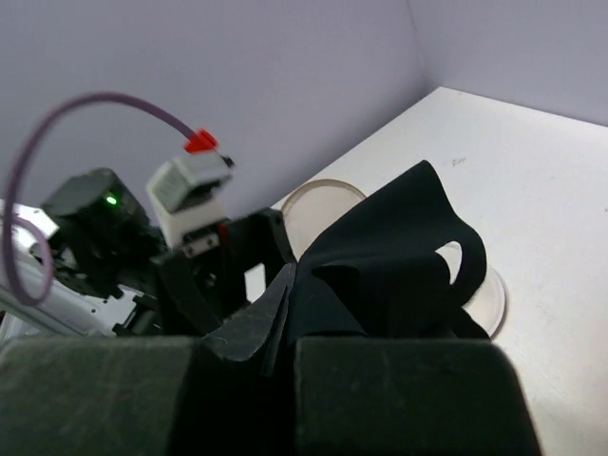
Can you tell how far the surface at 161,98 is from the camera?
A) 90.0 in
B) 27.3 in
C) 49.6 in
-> B
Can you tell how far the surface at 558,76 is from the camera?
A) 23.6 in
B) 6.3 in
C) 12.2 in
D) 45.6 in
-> A
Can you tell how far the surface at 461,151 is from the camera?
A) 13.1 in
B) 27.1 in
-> B
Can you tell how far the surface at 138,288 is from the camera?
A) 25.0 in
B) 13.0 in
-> B
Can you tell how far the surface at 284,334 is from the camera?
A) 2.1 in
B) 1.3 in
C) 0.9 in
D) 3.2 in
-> D
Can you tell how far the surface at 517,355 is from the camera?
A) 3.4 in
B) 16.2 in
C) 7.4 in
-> B
